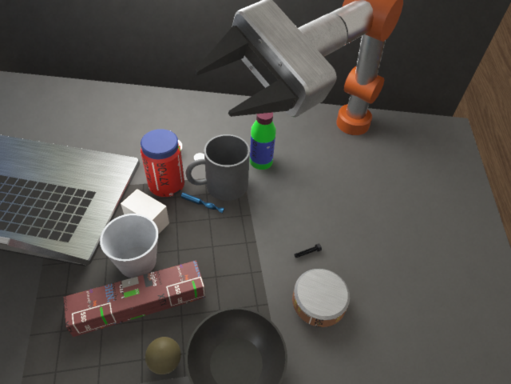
How far from the mug at pixel column 223, row 176 is the bowl at pixel column 236, row 350?
Answer: 28.7 cm
Camera-wise, the bottle at pixel column 263, row 142 or the bowl at pixel column 236, row 350, which is closer?
Answer: The bowl
Depth reading at the cup at pixel column 131, row 244?
Answer: 71.8 cm
The mug at pixel column 223, row 176 and the point at column 490, row 152: which one is nearer to the camera?
Answer: The mug at pixel column 223, row 176
Less than 100 cm from the camera: is that where the point at column 131, row 238 is?
Answer: Yes
What distance is the point at column 425, row 210 from the camera at?
Answer: 80.9 cm
Pick the farther one: the point at column 200, row 138 or the point at column 266, row 337.
Answer: The point at column 200, row 138
Taking depth into account, what's the distance between the cup at pixel column 131, row 244 and the bottle at pixel column 263, row 142?
Answer: 29.6 cm
